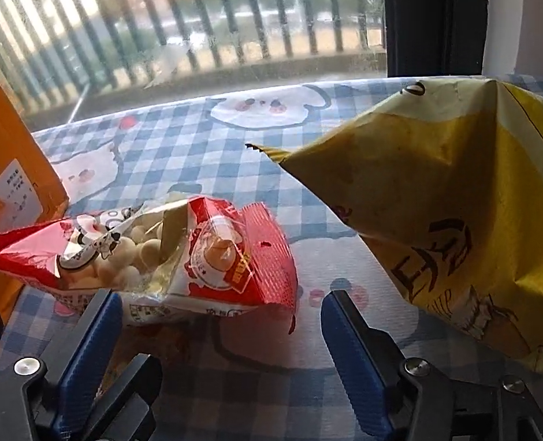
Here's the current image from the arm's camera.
[request] What's the distance from my viewpoint to the red snack bag at column 164, row 265? Use centimetres.
[reply] 13.8
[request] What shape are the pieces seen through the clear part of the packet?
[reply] They look rounded.
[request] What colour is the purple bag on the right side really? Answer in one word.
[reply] Yellow
[request] How far away does the blue checked tablecloth at column 252, row 415 sit from the point where this was shot? Use centimetres.
[reply] 13.5
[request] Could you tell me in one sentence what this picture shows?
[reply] A black gripper is held over a table with a checked cloth, where a red and clear snack packet, a crumpled yellow bag and part of an orange item are lying.
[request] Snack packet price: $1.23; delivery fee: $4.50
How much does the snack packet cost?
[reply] It costs $1.23
[request] Please compare the crumpled yellow chip bag at column 512, row 242 and pixel column 359, row 292 and say which is nearer to the camera.
[reply] crumpled yellow chip bag at column 512, row 242
[request] So how far is the blue checked tablecloth at column 252, row 415 from pixel column 359, row 292? Use centimetres.
[reply] 7.5
